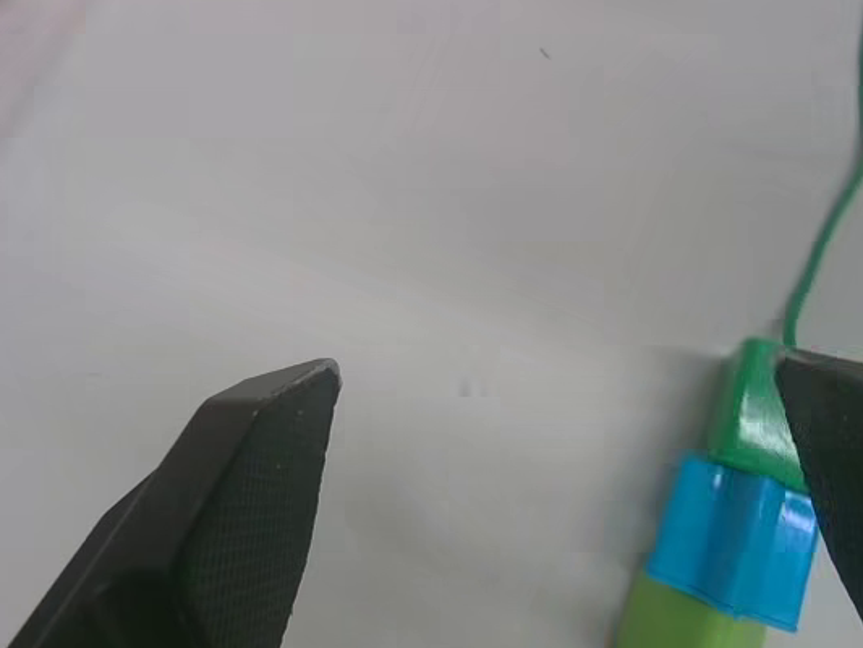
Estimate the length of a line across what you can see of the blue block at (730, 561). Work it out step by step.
Physical size: about 2.7 cm
Edges: (719, 608), (753, 475)
Apparent size = sqrt((753 - 719)^2 + (608 - 475)^2) = 137 px
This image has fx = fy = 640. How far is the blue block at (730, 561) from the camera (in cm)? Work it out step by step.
Distance from the camera = focal length * physical size / apparent size = 640 * 2.7 / 137 = 12.6 cm
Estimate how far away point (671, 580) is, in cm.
13.6
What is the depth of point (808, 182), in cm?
18.1
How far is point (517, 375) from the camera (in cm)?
17.5
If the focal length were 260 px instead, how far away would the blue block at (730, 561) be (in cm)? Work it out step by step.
Distance from the camera = focal length * physical size / apparent size = 260 * 2.7 / 137 = 5.1 cm
